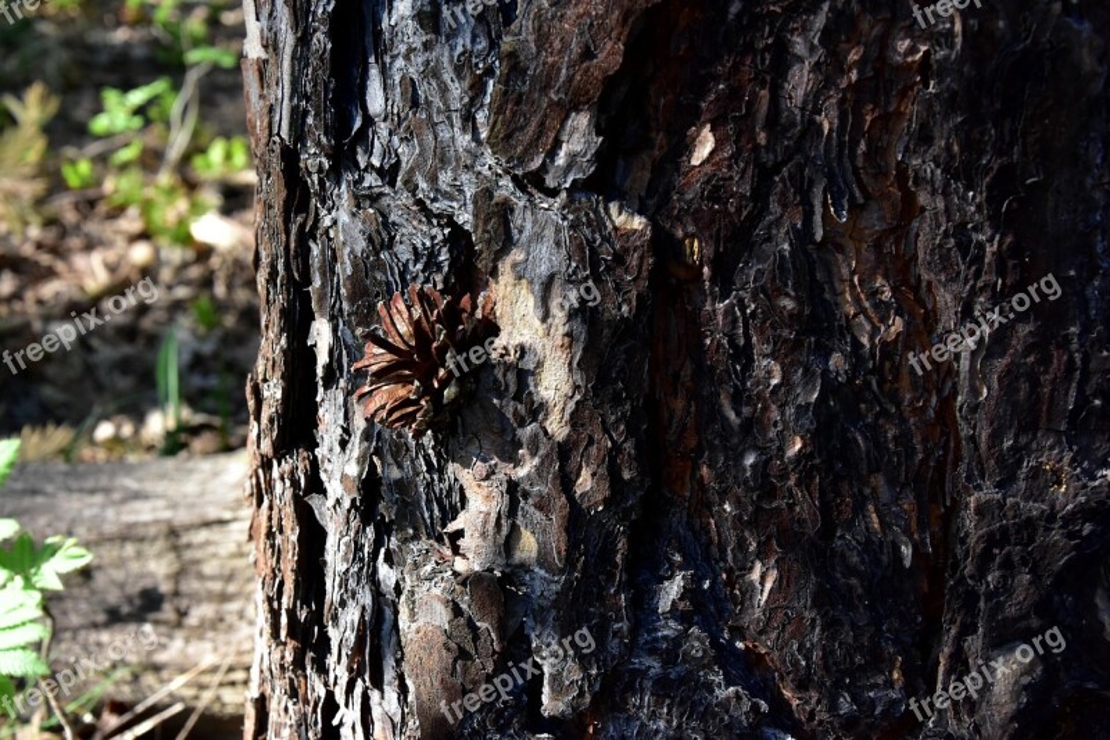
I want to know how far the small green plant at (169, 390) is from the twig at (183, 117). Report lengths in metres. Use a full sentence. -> The real-world distance between the small green plant at (169, 390) and the twig at (183, 117) is approximately 0.569 m.
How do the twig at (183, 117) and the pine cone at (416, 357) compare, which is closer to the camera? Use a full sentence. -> Of the twig at (183, 117) and the pine cone at (416, 357), the camera is closer to the pine cone.
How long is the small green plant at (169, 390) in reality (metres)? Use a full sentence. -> Physically, the small green plant at (169, 390) is about 0.099 m in length.
